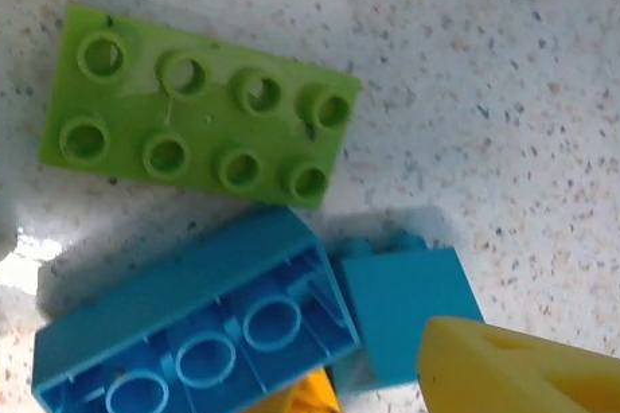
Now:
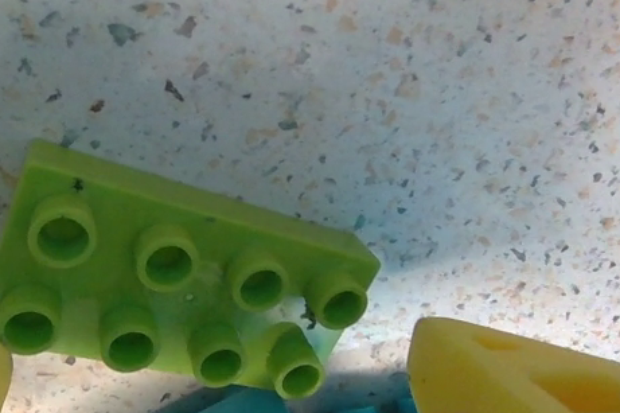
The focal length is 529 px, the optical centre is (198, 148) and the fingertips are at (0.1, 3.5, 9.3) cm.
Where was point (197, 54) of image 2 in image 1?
out of view
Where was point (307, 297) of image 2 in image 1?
[308, 116]
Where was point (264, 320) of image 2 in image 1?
[274, 136]
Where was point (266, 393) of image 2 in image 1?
[282, 209]
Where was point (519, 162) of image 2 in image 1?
[477, 23]
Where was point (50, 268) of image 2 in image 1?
[95, 84]
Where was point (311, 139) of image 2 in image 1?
out of view
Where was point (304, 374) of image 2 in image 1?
[313, 177]
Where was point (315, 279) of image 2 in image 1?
[310, 96]
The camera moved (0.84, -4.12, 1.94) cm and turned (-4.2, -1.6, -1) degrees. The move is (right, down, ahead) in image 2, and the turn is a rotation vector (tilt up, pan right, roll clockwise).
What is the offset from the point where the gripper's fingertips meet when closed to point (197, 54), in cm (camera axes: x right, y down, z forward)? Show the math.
Same point in image 1: out of view, so can't triangulate
Depth by eye ≈ 8.2 cm
Right of the camera = (x - centre x) * depth / focal length = (197 - 198) * 8.2 / 529 = 0.0 cm
Down from the camera = (y - centre y) * depth / focal length = (54 - 148) * 8.2 / 529 = -1.5 cm
Offset = (right, down, depth) - fingertips = (0.0, -1.5, 8.2) - (0.1, 3.5, 9.3) = (-0.1, -5.0, -1.1) cm
Between the fingers? no
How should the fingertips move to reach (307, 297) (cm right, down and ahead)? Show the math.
Same point in image 1: (308, 116)
Lens distortion: small
With the camera's turn undone = (308, 116) rotated by (4.2, 1.6, 1) degrees = (325, 79)
Disparity in y = 79 - 297 = -218 px
Pixels from centre = 79 - 148 = -69 px
Depth = (focal length * move down - pixels from centre * move ahead) / disparity = (529 * (-4.12) - (-69) * 1.94) / (-218) = (-2179.48 - (-133.86)) / (-218) = -2045.62 / (-218) = 9.4 cm
Right of the camera = (x - centre x) * depth / focal length = (307 - 198) * 9.4 / 529 = 1.9 cm
Down from the camera = (y - centre y) * depth / focal length = (297 - 148) * 9.4 / 529 = 2.6 cm
Offset = (right, down, depth) - fingertips = (1.9, 2.6, 9.4) - (0.1, 3.5, 9.3) = (1.8, -0.9, 0.1) cm
Between the fingers? yes
